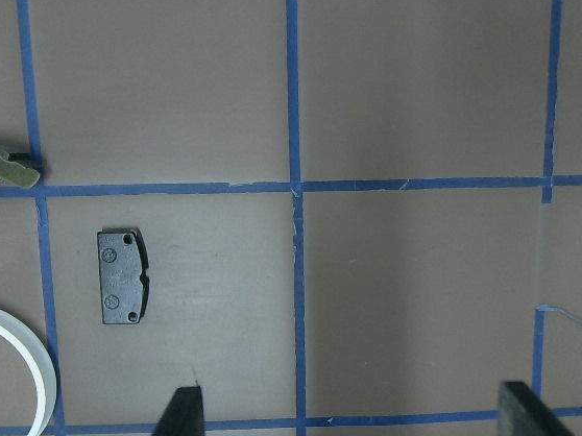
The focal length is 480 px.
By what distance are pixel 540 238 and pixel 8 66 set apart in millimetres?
524

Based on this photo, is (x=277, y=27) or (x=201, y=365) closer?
(x=277, y=27)

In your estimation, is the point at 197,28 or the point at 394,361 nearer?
the point at 197,28

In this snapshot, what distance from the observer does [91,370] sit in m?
0.48

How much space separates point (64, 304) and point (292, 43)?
1.080ft

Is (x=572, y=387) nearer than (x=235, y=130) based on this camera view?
No

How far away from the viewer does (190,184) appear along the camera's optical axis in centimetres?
46.0

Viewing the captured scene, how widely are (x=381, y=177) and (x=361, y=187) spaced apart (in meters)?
0.02

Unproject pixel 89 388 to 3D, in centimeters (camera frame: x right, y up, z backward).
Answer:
(-19.9, -16.9, -48.5)

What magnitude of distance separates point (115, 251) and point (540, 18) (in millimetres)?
452

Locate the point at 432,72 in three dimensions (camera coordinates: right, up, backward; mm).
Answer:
(131, 135, -446)

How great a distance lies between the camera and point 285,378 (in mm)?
483

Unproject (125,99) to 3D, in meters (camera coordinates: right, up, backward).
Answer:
(-0.151, 0.109, -0.450)

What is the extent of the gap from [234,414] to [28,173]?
299 mm

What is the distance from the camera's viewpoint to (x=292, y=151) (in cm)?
45.6

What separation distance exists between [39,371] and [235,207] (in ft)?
0.78

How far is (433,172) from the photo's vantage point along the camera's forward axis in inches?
18.02

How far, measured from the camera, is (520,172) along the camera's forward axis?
1.501 ft

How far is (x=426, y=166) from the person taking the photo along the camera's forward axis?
457 millimetres

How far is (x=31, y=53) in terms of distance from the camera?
44.5cm

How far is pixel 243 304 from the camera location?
1.556 ft
